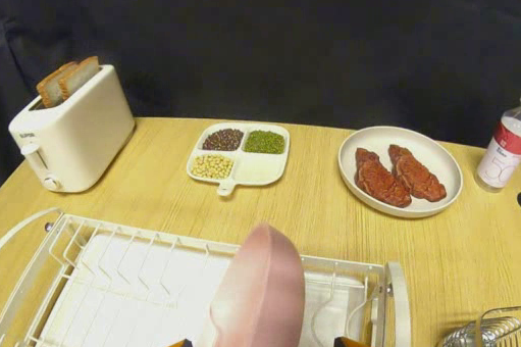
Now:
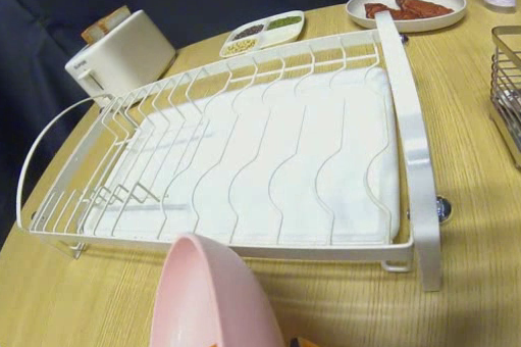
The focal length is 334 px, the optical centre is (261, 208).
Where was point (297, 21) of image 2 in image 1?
[280, 149]
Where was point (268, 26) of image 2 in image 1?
[248, 140]
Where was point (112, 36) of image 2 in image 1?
[71, 106]
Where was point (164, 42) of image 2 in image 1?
[125, 111]
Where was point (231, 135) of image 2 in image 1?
[190, 312]
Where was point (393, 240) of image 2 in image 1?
out of view
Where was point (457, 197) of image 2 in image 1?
out of view
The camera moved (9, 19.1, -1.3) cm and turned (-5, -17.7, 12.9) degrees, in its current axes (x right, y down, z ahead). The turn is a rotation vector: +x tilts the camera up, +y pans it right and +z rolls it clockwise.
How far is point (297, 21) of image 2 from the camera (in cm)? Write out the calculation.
Match in image 1: (280, 149)
Lens distortion: too large to triangulate
Depth by eye ≈ 48.3 cm
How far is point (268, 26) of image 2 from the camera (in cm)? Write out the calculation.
Match in image 1: (248, 140)
Lens distortion: too large to triangulate
Depth by eye ≈ 51.9 cm
